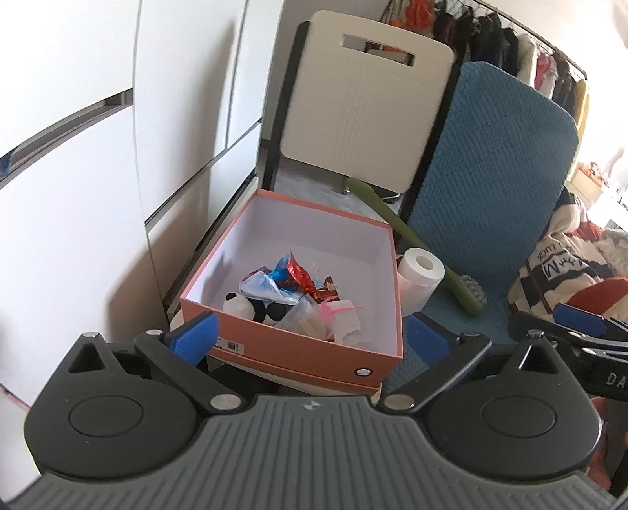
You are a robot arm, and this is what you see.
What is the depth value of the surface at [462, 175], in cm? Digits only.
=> 55.0
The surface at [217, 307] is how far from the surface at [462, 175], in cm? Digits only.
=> 54.6
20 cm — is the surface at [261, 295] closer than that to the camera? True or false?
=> false
